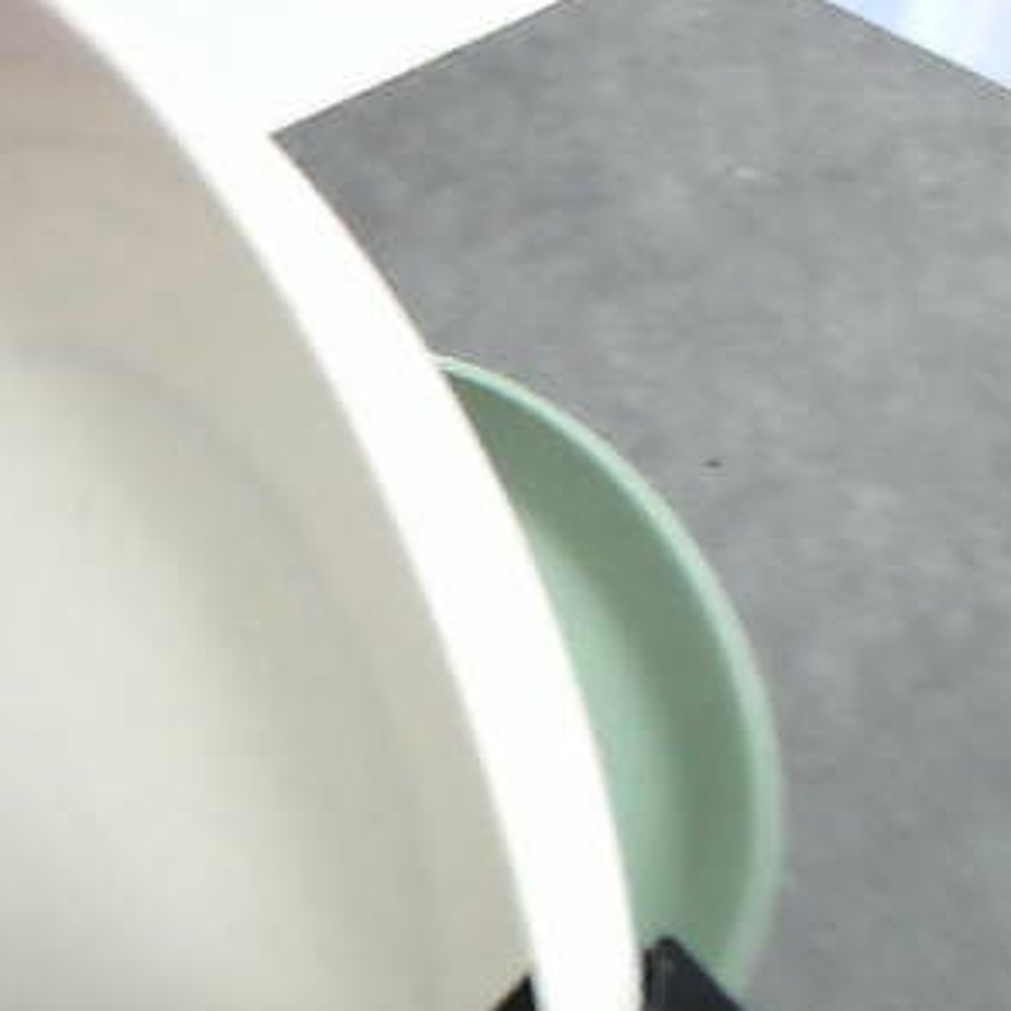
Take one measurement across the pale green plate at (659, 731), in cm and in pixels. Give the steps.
Actual span ≈ 13.0 cm
Edges: (564, 414), (753, 958)
Apparent span = √((753 − 564)² + (958 − 414)²) = 576 px
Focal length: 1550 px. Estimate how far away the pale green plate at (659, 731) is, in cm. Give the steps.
Distance from the camera = focal length × actual span / apparent span = 1550 × 13.0 / 576 = 35.0 cm
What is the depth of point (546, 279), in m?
0.697
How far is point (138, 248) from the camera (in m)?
0.157
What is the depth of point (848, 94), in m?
0.839
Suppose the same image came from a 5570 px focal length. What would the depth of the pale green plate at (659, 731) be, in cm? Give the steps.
Distance from the camera = focal length × actual span / apparent span = 5570 × 13.0 / 576 = 125.7 cm
